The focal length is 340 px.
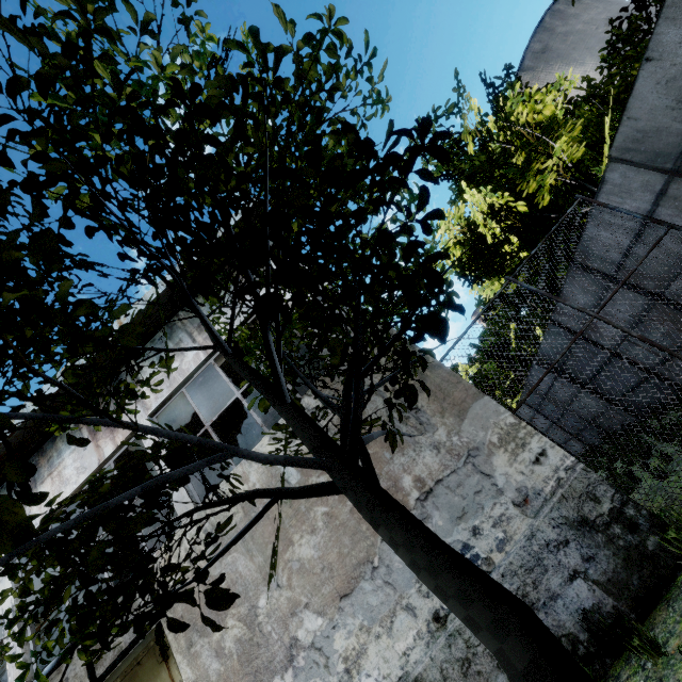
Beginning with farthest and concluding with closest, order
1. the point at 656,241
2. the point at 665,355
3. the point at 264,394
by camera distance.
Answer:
the point at 665,355 → the point at 656,241 → the point at 264,394

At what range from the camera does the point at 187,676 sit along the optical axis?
5.23m

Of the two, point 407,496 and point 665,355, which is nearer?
point 407,496

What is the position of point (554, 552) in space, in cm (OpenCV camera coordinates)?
(277, 274, 442)

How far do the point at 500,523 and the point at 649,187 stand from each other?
6012 millimetres

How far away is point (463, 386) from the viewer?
18.8 ft

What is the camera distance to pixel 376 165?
103 inches

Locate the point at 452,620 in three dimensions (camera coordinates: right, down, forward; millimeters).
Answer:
(1461, 3669, 4473)

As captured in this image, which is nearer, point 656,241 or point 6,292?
point 6,292

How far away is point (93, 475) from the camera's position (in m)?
4.43

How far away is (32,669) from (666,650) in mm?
9757

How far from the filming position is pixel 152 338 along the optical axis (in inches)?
350

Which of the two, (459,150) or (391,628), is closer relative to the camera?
(391,628)

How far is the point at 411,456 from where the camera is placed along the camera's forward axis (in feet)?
18.1

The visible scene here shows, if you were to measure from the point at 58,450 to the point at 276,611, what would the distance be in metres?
6.81

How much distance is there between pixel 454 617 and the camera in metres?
4.48

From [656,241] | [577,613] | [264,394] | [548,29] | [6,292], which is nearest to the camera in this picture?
[6,292]

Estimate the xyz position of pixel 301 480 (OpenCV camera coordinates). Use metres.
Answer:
(-0.70, 2.43, 5.96)

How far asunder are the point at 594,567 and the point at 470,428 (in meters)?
2.14

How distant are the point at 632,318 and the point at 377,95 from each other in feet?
26.7

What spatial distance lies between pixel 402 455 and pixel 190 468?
4014mm

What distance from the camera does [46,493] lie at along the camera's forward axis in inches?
70.1

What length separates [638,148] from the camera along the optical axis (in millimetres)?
5289
